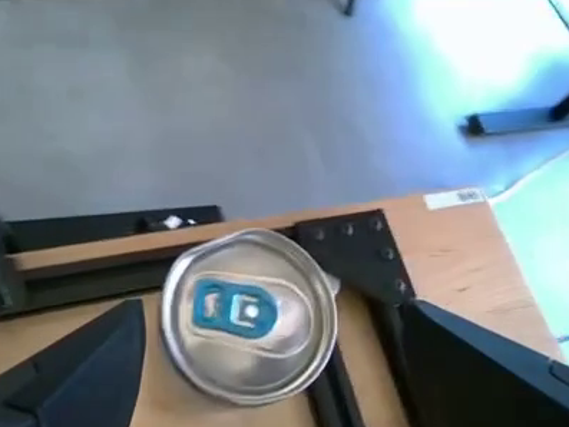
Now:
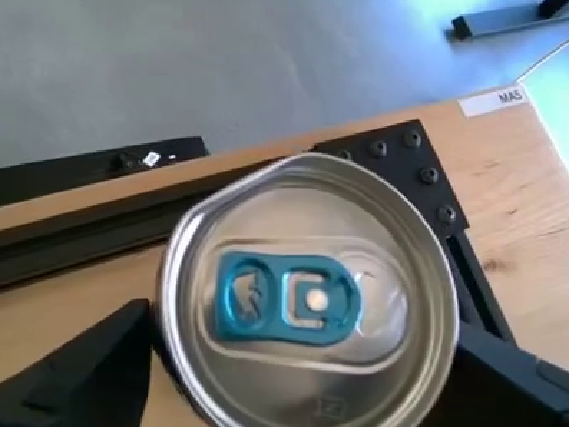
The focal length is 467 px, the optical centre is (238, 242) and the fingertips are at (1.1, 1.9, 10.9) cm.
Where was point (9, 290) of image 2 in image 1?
[50, 311]
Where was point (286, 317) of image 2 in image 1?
[233, 319]
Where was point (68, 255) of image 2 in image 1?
[97, 289]
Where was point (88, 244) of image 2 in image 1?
[114, 282]
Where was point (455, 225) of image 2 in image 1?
[404, 295]
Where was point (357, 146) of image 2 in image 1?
[329, 226]
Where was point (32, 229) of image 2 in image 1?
[73, 267]
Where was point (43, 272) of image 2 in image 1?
[76, 301]
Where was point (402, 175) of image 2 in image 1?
[363, 252]
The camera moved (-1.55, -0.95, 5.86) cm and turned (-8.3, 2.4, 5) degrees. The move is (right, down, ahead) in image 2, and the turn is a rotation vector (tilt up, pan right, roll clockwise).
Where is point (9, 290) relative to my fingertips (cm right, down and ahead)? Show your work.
Match in image 1: (50, 311)
Lens distortion: small
Corrected for the turn = (50, 311) rotated by (8.3, -2.4, -5) degrees = (33, 261)
Shift in y = 261 - 290 = -29 px
Pixels from centre = 261 - 242 = 19 px
Depth = (focal length × move down - pixels from centre × move ahead) / shift = (467 × (-0.95) - 19 × 5.86) / (-29) = (-443.65 - 111.34) / (-29) = -554.99 / (-29) = 19.1 cm
Right of the camera = (x - centre x) × depth / focal length = (9 - 238) × 19.1 / 467 = -9.4 cm
Down from the camera = (y - centre y) × depth / focal length = (290 - 242) × 19.1 / 467 = 2.0 cm
From the fingertips = (right, down, depth) - fingertips = (-9.4, 2.0, 19.1) - (1.1, 1.9, 10.9) = (-10.5, 0.1, 8.2) cm
Would the fingertips close on that exact spot? no
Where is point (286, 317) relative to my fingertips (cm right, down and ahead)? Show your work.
Match in image 1: (233, 319)
Lens distortion: small
Corrected for the turn = (233, 319) rotated by (8.3, -2.4, -5) degrees = (217, 252)
Shift in x = 217 - 286 = -69 px
Pixels from centre = 217 - 238 = -21 px
Depth = (focal length × move right - pixels from centre × move ahead) / shift = (467 × (-1.55) - (-21) × 5.86) / (-69) = (-723.85 - (-123.06)) / (-69) = -600.79 / (-69) = 8.7 cm
Right of the camera = (x - centre x) × depth / focal length = (286 - 238) × 8.7 / 467 = 0.9 cm
Down from the camera = (y - centre y) × depth / focal length = (317 - 242) × 8.7 / 467 = 1.4 cm
From the fingertips = (right, down, depth) - fingertips = (0.9, 1.4, 8.7) - (1.1, 1.9, 10.9) = (-0.2, -0.5, -2.2) cm
Would the fingertips close on that exact spot? maybe
